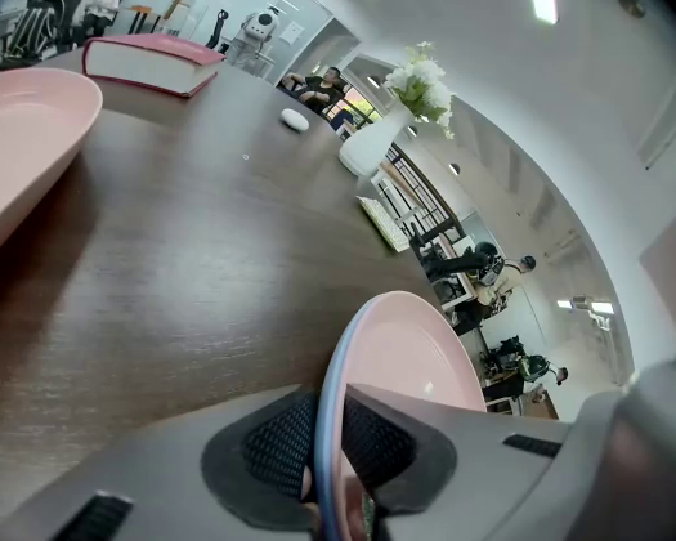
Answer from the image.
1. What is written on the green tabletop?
The tabletop is dark brown, not green, and no writing shows on it.
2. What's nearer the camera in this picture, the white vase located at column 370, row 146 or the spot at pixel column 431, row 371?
spot at pixel column 431, row 371
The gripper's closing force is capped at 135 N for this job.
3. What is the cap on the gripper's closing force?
135 N.
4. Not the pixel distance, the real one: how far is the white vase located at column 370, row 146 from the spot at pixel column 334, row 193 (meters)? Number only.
0.23
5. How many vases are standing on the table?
Just one.
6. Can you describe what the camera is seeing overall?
A gripper is holding the rim of dishware at the edge of a dark wooden table, in a bright indoor workspace seen at a tilt. Other tabletop items include a thick book and some flowers. People and equipment are visible in the background.
